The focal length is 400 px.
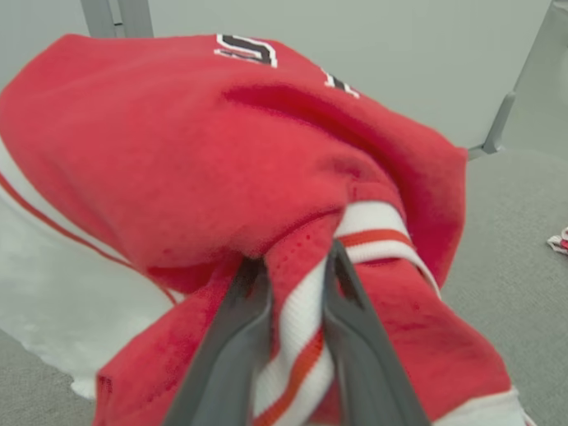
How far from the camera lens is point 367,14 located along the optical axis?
70.8 cm

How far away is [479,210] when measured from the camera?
0.522 meters

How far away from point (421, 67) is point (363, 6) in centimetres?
22.6

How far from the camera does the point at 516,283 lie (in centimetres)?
42.9

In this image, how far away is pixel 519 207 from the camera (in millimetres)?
532

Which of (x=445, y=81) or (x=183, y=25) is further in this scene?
(x=445, y=81)

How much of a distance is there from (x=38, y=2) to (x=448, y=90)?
0.826 metres

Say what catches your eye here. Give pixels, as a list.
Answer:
- garment (217,150)

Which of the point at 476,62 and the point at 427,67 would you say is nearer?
the point at 427,67

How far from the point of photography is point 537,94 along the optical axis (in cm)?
165.4

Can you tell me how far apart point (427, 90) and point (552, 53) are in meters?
1.582

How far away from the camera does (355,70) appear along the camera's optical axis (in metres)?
0.769

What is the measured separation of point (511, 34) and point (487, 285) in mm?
786

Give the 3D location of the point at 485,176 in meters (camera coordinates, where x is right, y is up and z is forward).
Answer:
(0.297, 0.054, 0.594)

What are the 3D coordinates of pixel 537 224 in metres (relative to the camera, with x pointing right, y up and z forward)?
(0.324, -0.014, 0.509)

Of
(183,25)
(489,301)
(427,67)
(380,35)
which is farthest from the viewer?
(427,67)

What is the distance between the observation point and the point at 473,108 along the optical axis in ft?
3.433

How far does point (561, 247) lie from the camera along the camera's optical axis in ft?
1.531
